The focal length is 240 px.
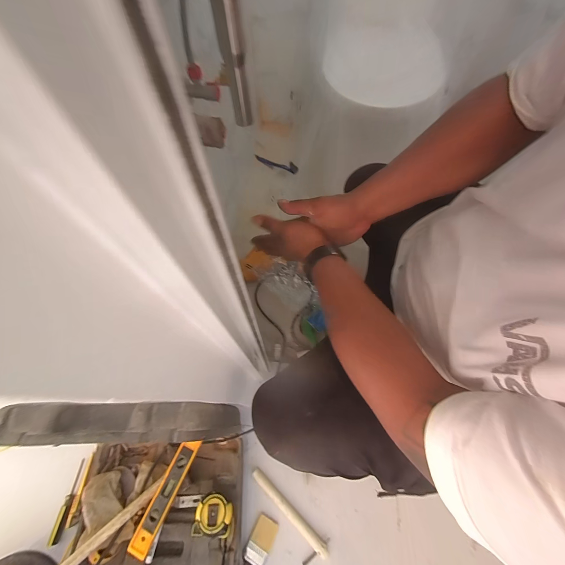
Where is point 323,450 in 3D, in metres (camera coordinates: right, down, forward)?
(0.054, 0.222, 0.317)

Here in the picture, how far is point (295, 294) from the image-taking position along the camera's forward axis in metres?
0.816

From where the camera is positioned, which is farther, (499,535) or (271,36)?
(271,36)

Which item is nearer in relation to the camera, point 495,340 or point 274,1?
point 495,340

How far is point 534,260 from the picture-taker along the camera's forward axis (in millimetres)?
202

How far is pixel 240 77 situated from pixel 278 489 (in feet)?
2.682

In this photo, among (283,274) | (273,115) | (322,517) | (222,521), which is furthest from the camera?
(273,115)

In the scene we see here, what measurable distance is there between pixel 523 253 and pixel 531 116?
16.2cm

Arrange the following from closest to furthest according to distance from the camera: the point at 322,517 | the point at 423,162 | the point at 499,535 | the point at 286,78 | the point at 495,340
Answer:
the point at 499,535 → the point at 495,340 → the point at 423,162 → the point at 322,517 → the point at 286,78

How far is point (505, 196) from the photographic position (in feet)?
0.777

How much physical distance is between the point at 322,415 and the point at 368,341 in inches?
5.52

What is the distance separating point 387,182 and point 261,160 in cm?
94.7

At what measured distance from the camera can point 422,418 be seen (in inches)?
7.55

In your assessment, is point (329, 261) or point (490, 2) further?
point (490, 2)

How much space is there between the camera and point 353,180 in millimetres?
604

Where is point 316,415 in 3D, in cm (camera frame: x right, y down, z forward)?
(4.6, 18.1, 32.6)

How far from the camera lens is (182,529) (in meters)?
0.509

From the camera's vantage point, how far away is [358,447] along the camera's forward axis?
31.3 centimetres

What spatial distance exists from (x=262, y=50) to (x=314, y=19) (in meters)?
0.220

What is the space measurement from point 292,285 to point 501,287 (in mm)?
610

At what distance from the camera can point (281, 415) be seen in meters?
0.336

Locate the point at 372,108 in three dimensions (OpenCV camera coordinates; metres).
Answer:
(0.242, -0.466, 0.642)

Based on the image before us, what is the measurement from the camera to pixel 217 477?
0.571 meters
